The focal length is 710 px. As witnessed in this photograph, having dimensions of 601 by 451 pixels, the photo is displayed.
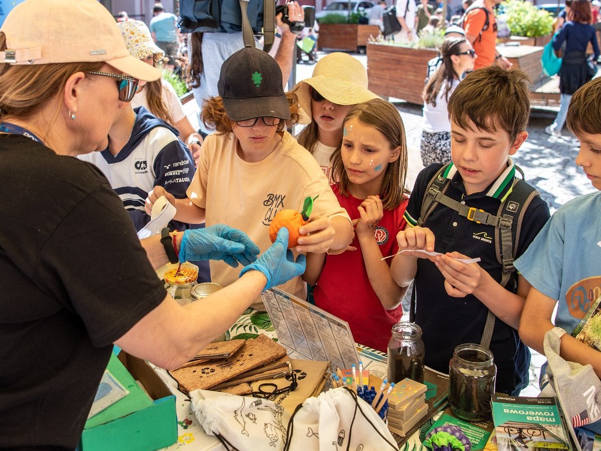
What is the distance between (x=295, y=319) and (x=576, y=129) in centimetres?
94

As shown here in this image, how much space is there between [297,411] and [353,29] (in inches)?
751

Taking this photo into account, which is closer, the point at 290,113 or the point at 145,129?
the point at 290,113

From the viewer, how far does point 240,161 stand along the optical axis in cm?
253

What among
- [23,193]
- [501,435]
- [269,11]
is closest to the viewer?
[23,193]

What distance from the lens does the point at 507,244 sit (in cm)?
211

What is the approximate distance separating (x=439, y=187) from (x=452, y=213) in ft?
0.34

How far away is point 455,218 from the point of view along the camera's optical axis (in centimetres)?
222

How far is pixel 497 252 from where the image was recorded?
6.98 ft

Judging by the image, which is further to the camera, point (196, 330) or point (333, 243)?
point (333, 243)

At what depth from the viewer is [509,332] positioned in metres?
2.21

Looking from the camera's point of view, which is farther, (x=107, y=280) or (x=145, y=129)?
(x=145, y=129)

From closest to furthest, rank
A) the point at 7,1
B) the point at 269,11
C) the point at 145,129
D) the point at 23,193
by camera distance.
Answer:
the point at 23,193 → the point at 145,129 → the point at 269,11 → the point at 7,1

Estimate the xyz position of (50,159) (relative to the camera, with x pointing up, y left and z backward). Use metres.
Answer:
(0.12, 0.46, -1.29)

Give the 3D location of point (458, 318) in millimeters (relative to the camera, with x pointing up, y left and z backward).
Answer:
(-293, -495, -2249)

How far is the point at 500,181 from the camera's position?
2.16 metres

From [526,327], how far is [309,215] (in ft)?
2.28

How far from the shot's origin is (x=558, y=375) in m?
1.74

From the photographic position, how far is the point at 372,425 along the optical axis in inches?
65.7

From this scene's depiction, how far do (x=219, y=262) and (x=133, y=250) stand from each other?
4.51ft

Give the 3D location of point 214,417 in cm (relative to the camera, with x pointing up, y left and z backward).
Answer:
(-46, 21, -167)

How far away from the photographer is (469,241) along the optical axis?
2.19 meters

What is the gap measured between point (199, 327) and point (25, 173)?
1.51 ft
